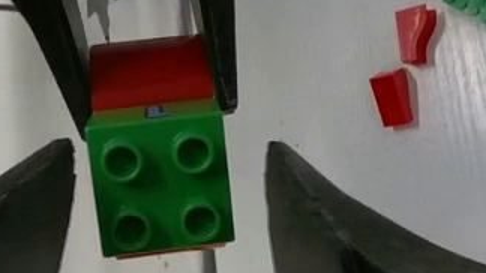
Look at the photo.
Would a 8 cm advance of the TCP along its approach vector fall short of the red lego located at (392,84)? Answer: yes
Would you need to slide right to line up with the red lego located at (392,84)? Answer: yes
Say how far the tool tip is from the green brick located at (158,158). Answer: 0.6 in
